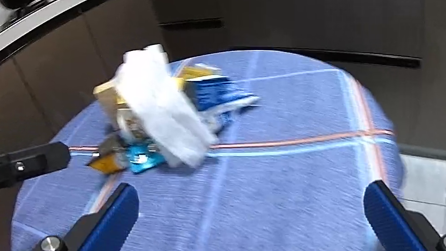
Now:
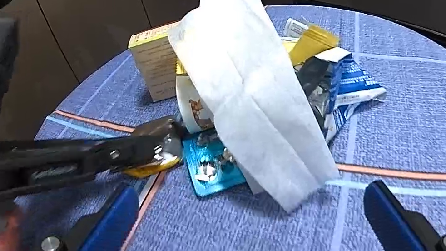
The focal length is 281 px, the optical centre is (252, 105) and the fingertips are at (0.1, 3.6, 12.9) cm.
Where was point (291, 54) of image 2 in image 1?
[177, 81]
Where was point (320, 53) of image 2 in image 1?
[191, 78]
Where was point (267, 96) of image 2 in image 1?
[166, 103]
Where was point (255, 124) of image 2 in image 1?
[163, 120]
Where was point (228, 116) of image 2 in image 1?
[149, 118]
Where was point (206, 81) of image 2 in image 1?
[136, 103]
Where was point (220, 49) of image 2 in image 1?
[141, 83]
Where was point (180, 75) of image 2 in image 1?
[120, 106]
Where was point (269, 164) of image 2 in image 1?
[174, 141]
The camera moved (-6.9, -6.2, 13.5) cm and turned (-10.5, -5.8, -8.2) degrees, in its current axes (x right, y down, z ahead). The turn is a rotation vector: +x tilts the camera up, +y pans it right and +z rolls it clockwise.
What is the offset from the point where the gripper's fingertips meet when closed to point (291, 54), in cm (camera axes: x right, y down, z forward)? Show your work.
Same point in image 1: (177, 81)
Lens distortion: small
With the camera's turn undone = (177, 81) rotated by (10.5, 5.8, 8.2) degrees = (213, 20)
Disparity in x = 213 − 291 = -78 px
Pixels from centre = 213 − 252 = -39 px
Depth = (focal length × move right − pixels from centre × move ahead) ÷ disparity = (281 × (-6.9) − (-39) × 13.5) ÷ (-78) = (-1938.9 − (-526.5)) ÷ (-78) = -1412.4 ÷ (-78) = 18.1 cm
Right of the camera = (x − centre x) × depth ÷ focal length = (291 − 252) × 18.1 ÷ 281 = 2.5 cm
Down from the camera = (y − centre y) × depth ÷ focal length = (54 − 105) × 18.1 ÷ 281 = -3.3 cm
From the fingertips = (right, down, depth) − fingertips = (2.5, -3.3, 18.1) − (0.1, 3.6, 12.9) = (2.4, -6.9, 5.2) cm
Between the fingers? no
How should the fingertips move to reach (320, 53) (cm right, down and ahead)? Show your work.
Same point in image 1: (191, 78)
Lens distortion: small
With the camera's turn undone = (191, 78) rotated by (10.5, 5.8, 8.2) degrees = (227, 19)
Disparity in x = 227 − 320 = -93 px
Pixels from centre = 227 − 252 = -25 px
Depth = (focal length × move right − pixels from centre × move ahead) ÷ disparity = (281 × (-6.9) − (-25) × 13.5) ÷ (-93) = (-1938.9 − (-337.5)) ÷ (-93) = -1601.4 ÷ (-93) = 17.2 cm
Right of the camera = (x − centre x) × depth ÷ focal length = (320 − 252) × 17.2 ÷ 281 = 4.2 cm
Down from the camera = (y − centre y) × depth ÷ focal length = (53 − 105) × 17.2 ÷ 281 = -3.2 cm
From the fingertips = (right, down, depth) − fingertips = (4.2, -3.2, 17.2) − (0.1, 3.6, 12.9) = (4.1, -6.8, 4.3) cm
Between the fingers? no
